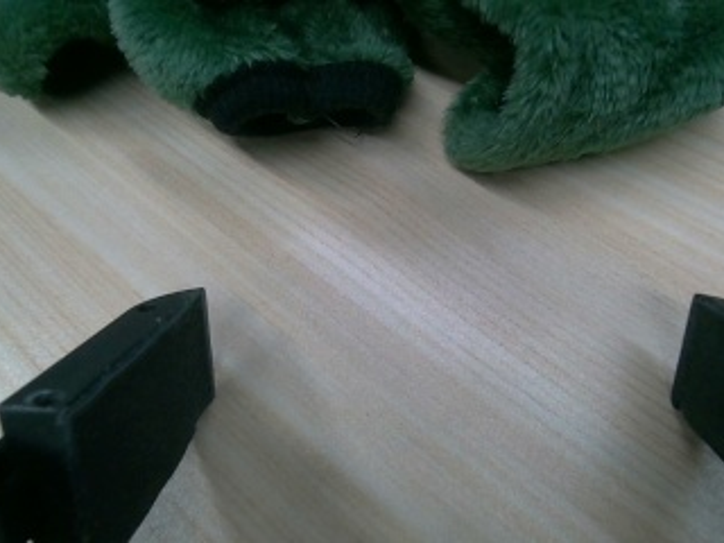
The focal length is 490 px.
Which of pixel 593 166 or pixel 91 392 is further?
pixel 593 166

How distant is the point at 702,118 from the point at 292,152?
11.0 cm

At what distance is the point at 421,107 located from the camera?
5.24 inches

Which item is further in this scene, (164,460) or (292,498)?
(292,498)

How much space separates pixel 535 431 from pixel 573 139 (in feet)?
0.216

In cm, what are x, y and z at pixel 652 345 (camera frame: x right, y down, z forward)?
(6.1, 1.6, 10.0)

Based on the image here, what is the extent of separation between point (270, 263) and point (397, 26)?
72 millimetres

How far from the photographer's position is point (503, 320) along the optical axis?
104 mm

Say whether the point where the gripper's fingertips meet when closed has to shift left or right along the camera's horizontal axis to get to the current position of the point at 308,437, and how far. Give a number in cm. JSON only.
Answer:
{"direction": "left", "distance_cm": 2.6}

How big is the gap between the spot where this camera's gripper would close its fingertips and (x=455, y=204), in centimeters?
2.4

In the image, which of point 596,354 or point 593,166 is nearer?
point 596,354

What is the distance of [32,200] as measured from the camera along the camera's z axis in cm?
12.6

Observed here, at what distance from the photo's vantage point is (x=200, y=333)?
0.257 ft

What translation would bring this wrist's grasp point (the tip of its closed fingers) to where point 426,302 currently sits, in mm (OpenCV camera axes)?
(-2, 0, -5)

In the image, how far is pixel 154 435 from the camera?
0.065 meters

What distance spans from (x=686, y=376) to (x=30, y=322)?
130 millimetres

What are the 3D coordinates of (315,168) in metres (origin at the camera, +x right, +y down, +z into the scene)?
(-0.012, -0.026, 0.125)

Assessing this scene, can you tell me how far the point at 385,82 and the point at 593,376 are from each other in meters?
0.084

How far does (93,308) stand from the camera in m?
0.111

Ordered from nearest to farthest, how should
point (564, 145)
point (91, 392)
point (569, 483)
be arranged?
point (91, 392) < point (569, 483) < point (564, 145)

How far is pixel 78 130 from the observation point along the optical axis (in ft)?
0.445

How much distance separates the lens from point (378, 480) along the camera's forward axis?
0.299 feet

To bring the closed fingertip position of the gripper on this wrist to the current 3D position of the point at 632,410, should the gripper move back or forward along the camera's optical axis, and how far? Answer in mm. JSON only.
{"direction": "back", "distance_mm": 18}

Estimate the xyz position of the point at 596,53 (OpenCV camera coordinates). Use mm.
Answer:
(49, -46, 100)

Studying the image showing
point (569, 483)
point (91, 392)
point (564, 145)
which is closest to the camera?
point (91, 392)

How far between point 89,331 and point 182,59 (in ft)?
0.204

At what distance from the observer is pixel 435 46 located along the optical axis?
0.143m
